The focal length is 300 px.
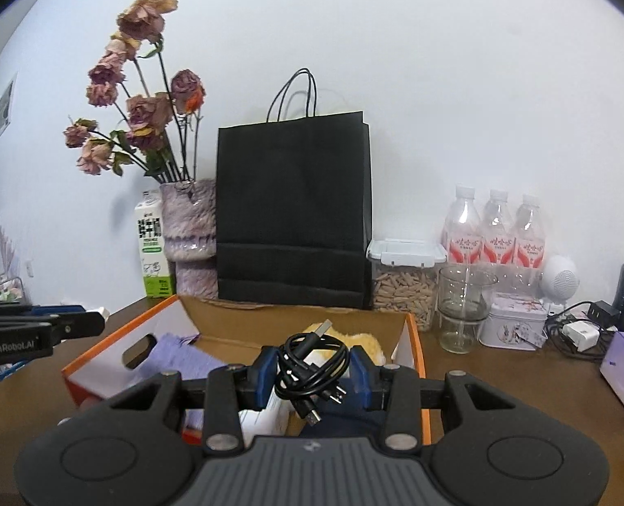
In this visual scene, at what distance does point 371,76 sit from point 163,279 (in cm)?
57.9

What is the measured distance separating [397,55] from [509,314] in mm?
474

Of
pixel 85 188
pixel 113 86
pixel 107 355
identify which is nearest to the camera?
pixel 107 355

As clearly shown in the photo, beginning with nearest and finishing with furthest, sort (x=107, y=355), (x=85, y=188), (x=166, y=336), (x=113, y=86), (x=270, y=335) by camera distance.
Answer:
(x=107, y=355), (x=166, y=336), (x=270, y=335), (x=113, y=86), (x=85, y=188)

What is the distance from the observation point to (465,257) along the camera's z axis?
0.44 m

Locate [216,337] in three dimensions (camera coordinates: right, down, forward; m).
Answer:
(-0.142, 0.123, 0.422)

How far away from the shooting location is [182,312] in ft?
1.36

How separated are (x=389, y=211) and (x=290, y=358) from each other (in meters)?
0.44

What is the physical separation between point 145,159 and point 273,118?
274 millimetres

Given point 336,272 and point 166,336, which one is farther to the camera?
point 336,272

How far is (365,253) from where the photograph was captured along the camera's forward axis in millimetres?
437

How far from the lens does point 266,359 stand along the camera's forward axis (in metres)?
0.12

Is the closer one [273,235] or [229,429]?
[229,429]

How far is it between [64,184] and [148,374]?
0.98m

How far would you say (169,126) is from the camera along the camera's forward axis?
1.672 feet

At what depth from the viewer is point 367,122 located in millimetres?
502

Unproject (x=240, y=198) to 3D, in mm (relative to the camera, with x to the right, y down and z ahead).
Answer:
(-117, -91, 485)

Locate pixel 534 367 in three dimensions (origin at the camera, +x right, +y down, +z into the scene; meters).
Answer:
(0.308, 0.150, 0.314)

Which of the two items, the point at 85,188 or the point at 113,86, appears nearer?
the point at 113,86

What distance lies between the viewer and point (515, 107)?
40.8 cm

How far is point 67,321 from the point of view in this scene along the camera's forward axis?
0.474 feet

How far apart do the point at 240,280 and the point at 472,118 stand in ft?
1.63

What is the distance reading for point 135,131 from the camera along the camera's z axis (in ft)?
1.31
